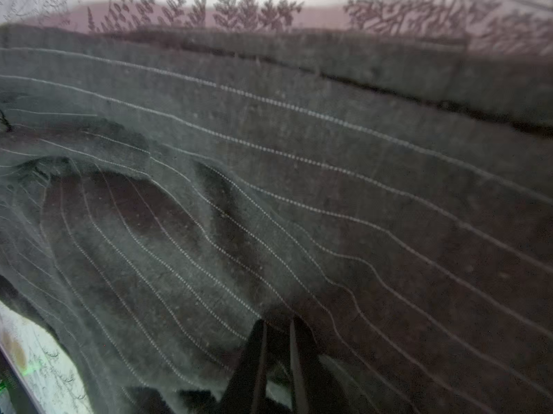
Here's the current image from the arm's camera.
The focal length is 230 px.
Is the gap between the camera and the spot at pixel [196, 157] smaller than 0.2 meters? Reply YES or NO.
YES
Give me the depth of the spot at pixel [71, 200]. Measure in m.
The spot at pixel [71, 200] sits about 0.122 meters away.
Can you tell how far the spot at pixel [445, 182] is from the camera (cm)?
Looks like 6.6 centimeters.
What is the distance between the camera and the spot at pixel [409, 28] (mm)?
It's roughly 68 millimeters from the lens.
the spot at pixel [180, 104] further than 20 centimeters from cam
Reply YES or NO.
NO
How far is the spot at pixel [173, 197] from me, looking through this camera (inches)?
Roughly 4.1 inches.
